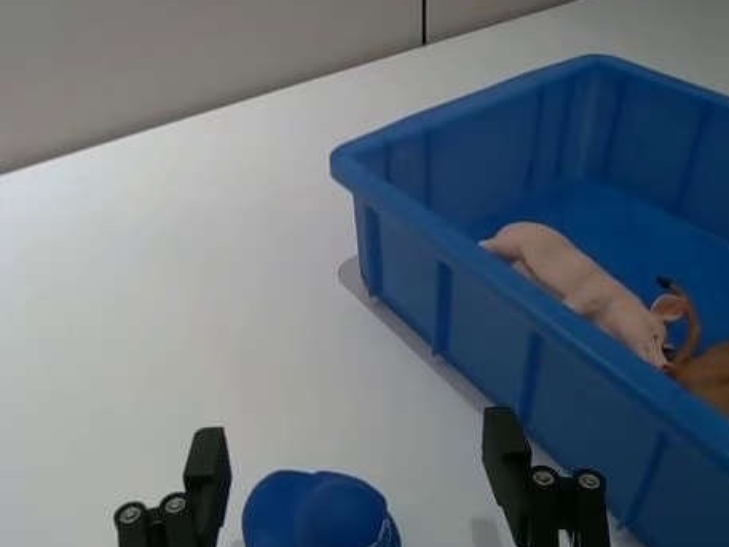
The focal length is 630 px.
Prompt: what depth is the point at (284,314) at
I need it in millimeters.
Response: Roughly 290 mm.

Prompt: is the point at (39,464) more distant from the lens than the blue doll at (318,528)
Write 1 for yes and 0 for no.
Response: 1

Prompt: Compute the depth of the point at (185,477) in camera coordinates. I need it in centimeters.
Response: 16.2 cm.

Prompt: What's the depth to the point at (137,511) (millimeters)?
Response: It's about 155 mm away.

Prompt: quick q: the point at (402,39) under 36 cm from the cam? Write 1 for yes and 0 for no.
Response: 0

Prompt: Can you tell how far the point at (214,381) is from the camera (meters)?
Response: Close to 0.260 m.

